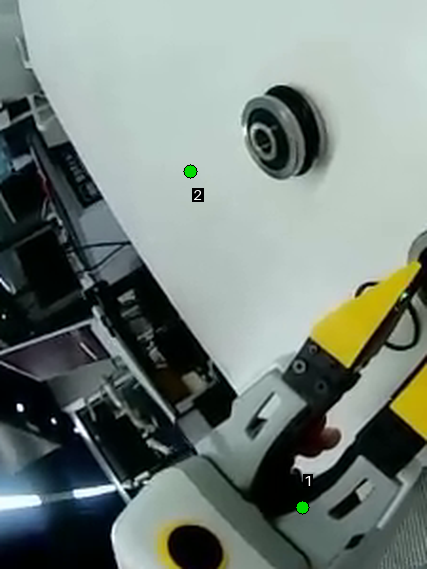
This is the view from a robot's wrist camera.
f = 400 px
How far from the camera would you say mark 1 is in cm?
14.9 cm

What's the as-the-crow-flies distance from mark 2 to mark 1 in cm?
26.1 cm

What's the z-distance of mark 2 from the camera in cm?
32.2 cm

